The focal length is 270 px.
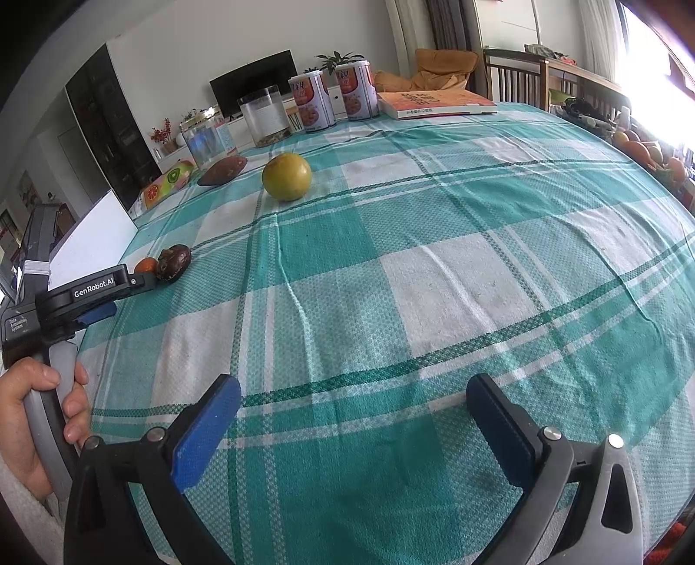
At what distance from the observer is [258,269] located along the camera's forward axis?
0.191 meters

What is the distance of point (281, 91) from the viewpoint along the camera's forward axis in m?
2.011

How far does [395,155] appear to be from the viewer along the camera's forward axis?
0.276m

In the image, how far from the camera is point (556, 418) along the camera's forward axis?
0.086 metres

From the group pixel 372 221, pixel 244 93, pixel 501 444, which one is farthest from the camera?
pixel 244 93

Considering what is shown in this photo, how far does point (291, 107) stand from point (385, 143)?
0.246 m

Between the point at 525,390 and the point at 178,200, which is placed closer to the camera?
the point at 525,390

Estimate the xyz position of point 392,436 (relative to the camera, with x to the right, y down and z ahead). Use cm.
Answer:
(1.7, 5.9, 10.3)

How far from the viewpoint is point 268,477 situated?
0.321 feet

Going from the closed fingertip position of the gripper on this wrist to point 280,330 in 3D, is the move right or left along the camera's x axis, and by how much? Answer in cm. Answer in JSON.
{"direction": "left", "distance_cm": 4.3}

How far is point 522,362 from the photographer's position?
10.9cm

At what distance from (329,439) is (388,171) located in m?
0.244

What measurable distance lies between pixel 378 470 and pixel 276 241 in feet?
0.590

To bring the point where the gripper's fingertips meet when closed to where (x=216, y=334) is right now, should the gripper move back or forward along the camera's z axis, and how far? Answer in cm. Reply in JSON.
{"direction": "forward", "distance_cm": 3.1}

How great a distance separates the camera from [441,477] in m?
0.087

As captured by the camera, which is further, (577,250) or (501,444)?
(577,250)

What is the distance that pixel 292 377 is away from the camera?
131 millimetres

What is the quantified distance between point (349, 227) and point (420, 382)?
0.130 meters

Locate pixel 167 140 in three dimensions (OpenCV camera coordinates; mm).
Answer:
(-2048, -1753, 2038)

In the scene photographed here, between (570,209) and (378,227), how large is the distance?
0.178m

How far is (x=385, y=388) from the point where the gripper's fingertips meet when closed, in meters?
0.019

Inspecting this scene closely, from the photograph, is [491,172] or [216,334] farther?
[491,172]

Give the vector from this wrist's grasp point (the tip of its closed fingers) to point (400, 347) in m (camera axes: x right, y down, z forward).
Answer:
(0.023, -0.012, 0.000)

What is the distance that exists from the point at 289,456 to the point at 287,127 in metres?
0.536

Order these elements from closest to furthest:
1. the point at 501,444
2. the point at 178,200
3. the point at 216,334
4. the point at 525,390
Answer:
the point at 501,444 → the point at 525,390 → the point at 216,334 → the point at 178,200

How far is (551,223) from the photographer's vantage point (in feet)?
0.529

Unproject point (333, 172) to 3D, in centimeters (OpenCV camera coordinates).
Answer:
(-2.1, -14.1, 27.5)
